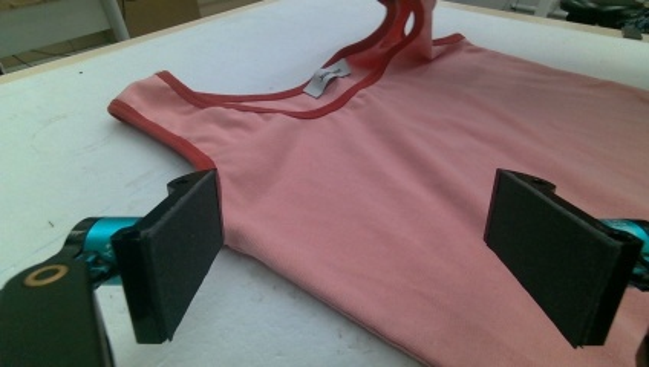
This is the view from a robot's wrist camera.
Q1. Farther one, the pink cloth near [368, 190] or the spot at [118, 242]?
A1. pink cloth near [368, 190]

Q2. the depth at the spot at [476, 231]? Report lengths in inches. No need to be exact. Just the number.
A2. 6

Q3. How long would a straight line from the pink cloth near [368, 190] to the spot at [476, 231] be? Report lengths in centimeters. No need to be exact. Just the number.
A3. 6

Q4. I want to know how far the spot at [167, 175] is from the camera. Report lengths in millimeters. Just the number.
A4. 191

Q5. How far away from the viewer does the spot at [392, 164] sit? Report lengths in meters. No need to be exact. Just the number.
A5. 0.20

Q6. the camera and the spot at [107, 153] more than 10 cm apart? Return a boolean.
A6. True

